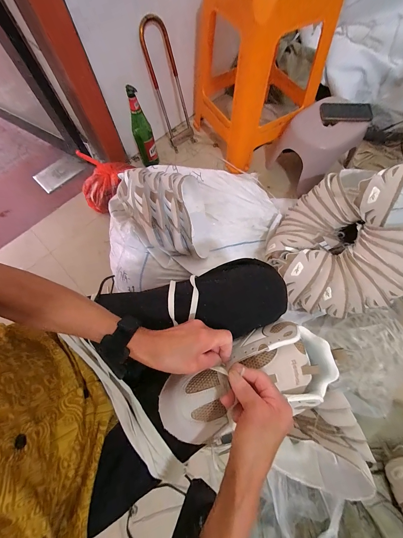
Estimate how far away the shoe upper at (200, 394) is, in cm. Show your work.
Edge pixels: (160, 418), (331, 350)
True size ≈ 25.2 cm
Apparent size = √((331 − 160)² + (418 − 350)²) = 184 px
Focal length ≈ 220 px
Distance from the camera = focal length × true size / apparent size = 220 × 25.2 / 184 = 30.1 cm
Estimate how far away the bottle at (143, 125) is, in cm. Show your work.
Edge pixels: (126, 84), (153, 165)
True size ≈ 30.8 cm
Apparent size = √((153 − 126)² + (165 − 84)²) = 85 px
Distance from the camera = focal length × true size / apparent size = 220 × 30.8 / 85 = 79.7 cm
